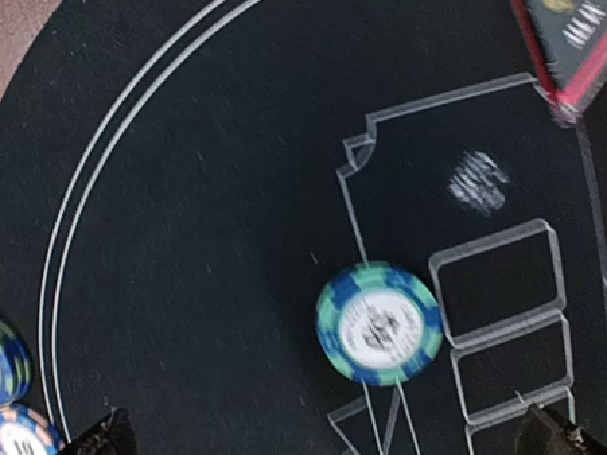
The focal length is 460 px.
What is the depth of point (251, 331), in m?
0.150
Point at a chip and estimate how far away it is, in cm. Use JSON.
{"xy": [378, 314], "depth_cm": 14.2}
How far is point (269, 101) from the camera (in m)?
0.141
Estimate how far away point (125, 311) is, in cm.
15.0
